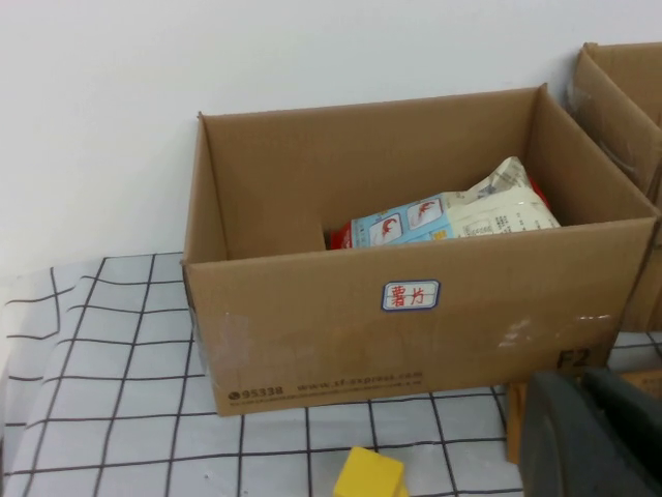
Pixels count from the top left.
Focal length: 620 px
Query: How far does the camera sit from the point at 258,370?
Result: 440 mm
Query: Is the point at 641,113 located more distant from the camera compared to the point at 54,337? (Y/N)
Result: N
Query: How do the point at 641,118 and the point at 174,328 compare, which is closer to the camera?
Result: The point at 641,118
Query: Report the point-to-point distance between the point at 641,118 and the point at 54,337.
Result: 525 mm
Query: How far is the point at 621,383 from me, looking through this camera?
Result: 102 mm
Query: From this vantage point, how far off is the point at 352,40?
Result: 528 mm
